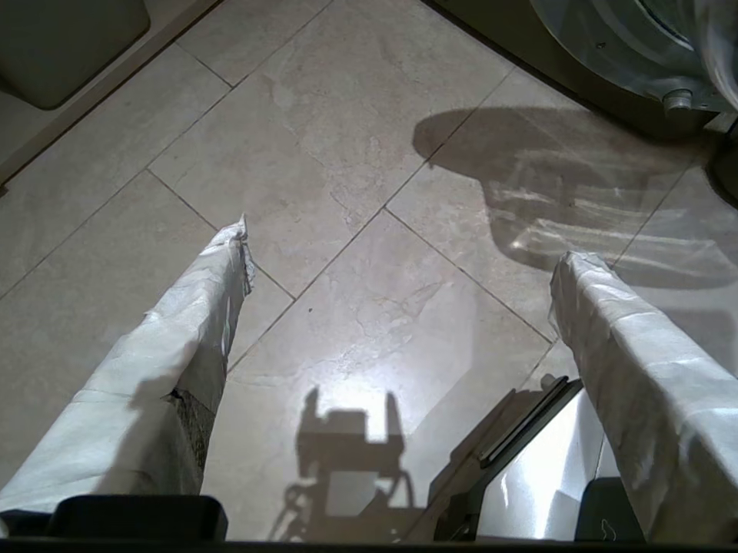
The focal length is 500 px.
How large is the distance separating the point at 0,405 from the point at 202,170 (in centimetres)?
47.1

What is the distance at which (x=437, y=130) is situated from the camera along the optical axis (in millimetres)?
870

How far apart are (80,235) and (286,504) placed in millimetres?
527

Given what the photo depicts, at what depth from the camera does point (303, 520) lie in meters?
0.690

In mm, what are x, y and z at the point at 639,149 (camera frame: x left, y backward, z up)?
(-464, -871, 219)

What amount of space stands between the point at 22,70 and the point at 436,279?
0.676 m

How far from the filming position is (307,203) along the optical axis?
0.824 meters

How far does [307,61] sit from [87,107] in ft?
1.255

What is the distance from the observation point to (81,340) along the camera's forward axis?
0.751 metres

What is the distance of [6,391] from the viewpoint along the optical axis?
0.731 meters

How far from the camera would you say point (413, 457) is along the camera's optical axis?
719mm

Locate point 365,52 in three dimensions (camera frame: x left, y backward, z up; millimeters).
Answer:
(8, -909, 405)

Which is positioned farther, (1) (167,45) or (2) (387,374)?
(1) (167,45)

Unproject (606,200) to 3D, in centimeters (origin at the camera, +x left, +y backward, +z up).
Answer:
(-39.4, -84.3, 12.6)

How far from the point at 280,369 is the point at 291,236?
21.3cm

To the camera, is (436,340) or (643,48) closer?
(643,48)

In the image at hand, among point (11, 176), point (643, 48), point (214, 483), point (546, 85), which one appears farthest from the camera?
point (546, 85)

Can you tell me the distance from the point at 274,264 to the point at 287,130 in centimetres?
24.0

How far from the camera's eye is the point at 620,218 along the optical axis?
0.835m

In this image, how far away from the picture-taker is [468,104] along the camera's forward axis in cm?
88.6

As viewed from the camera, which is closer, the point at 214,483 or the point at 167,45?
the point at 214,483

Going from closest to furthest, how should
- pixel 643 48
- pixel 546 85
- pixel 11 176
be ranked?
pixel 643 48, pixel 11 176, pixel 546 85

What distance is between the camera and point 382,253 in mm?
805
